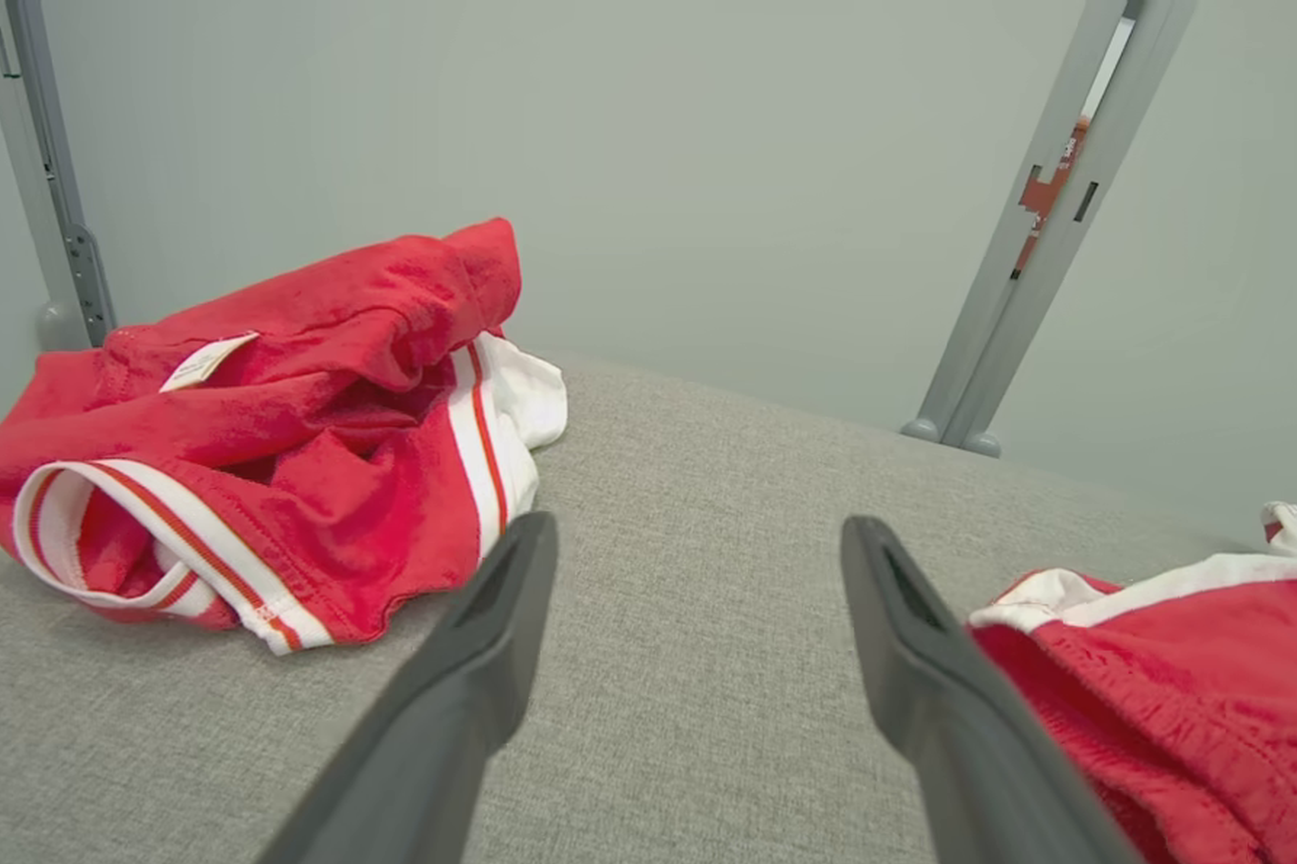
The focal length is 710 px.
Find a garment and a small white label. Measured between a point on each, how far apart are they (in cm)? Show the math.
Garment: at (265, 498), depth ≈ 21.7 cm
Small white label: at (193, 372), depth ≈ 24.7 cm
Offset across the image ≈ 6.3 cm
Depth offset = 24.7 − 21.7 = 3.0 cm
Distance = √(offset across the image² + depth offset²) = √(6.3² + 3.0²) = 7.0 cm
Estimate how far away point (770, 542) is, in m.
0.299
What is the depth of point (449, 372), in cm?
30.1
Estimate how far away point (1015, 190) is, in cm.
63.1
